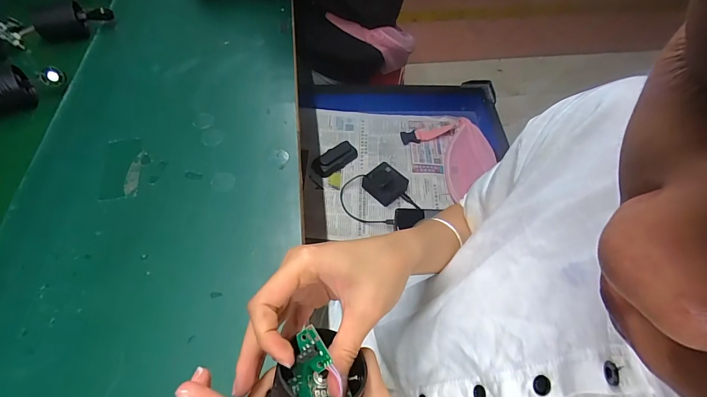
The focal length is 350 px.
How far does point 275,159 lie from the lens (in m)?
0.48

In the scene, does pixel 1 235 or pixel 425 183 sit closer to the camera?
pixel 1 235

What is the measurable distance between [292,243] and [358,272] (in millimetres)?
198

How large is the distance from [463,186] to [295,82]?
0.44 meters

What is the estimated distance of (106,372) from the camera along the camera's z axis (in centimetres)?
33.0

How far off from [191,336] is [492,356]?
27.7cm

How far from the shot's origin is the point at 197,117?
51.5 cm

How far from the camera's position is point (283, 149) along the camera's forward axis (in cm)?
48.6

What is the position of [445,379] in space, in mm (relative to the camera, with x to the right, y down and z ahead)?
(79, 156, 302)

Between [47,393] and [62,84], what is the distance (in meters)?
0.46

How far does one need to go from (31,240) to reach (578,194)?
0.54 metres

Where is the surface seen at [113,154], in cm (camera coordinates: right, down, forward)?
(-32.4, -5.9, 47.4)

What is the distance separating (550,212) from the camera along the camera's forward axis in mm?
240

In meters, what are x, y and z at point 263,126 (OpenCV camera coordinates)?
(-0.132, -0.106, 0.515)

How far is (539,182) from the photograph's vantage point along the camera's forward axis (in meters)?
0.26

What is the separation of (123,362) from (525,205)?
1.267 feet

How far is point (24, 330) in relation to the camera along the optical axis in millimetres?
346

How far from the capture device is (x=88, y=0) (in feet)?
2.44

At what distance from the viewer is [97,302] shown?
364 millimetres

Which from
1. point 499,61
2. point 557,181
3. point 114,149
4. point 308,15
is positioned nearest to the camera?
point 557,181

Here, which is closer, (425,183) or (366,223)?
(366,223)

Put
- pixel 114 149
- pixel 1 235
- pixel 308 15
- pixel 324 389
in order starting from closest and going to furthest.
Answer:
pixel 324 389 → pixel 1 235 → pixel 114 149 → pixel 308 15
